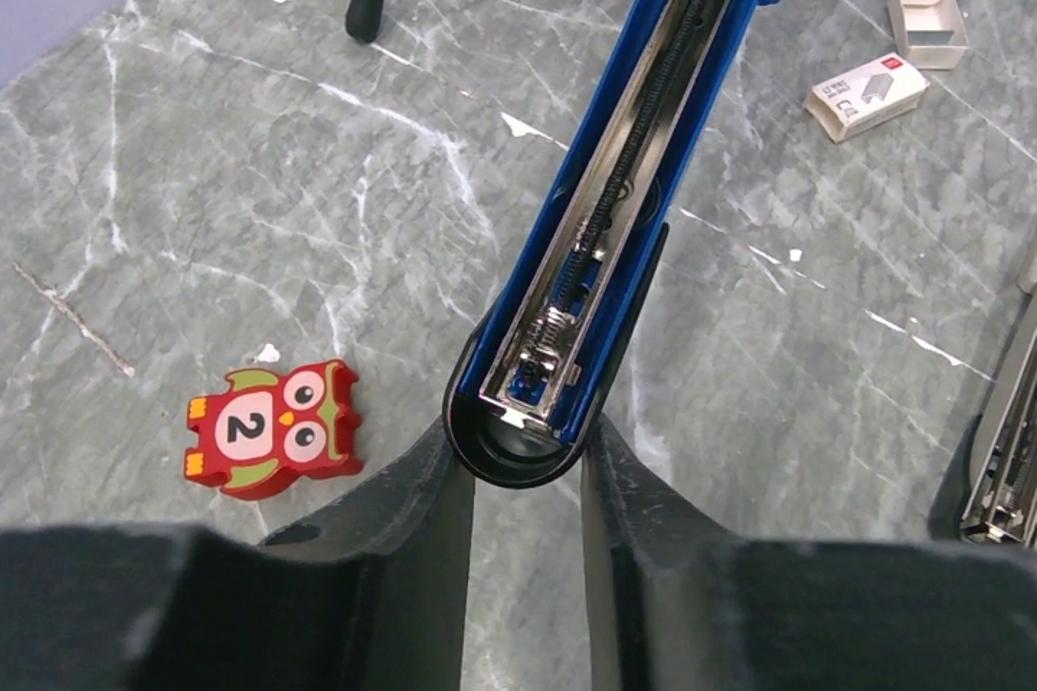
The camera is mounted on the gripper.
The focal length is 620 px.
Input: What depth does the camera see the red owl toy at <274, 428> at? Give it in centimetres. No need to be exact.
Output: around 26 cm
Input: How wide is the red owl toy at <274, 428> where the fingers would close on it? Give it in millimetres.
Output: around 68 mm
